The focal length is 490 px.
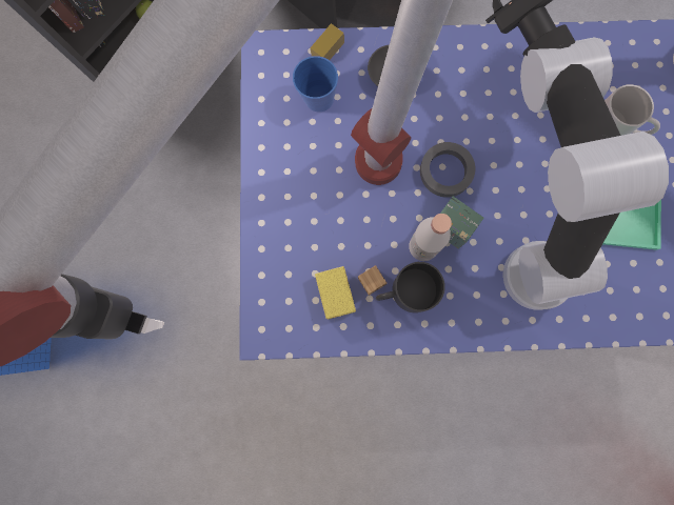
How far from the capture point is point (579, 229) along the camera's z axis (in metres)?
0.691

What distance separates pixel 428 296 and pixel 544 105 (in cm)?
40.8

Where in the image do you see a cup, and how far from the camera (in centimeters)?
(316, 82), 104.1 centimeters

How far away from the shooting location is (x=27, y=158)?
2.012m

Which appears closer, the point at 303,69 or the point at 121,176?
the point at 121,176

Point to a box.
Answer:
(461, 221)

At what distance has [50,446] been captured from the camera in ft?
6.036

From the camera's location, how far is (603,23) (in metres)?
1.042

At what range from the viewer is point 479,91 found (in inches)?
40.67

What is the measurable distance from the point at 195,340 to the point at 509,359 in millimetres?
1173

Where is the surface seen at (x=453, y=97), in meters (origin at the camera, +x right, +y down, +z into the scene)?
(0.249, -0.331, 1.034)

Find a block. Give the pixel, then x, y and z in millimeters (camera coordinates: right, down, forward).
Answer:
(372, 280), at (69, 54, 944)

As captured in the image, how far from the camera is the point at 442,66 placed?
3.430ft

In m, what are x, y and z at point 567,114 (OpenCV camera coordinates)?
(0.341, -0.205, 0.708)

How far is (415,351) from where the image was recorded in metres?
0.959

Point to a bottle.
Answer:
(431, 237)

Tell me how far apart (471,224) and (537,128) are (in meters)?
0.292

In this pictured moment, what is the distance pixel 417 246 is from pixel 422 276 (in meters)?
0.112

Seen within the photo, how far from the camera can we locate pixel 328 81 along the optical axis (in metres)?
1.025
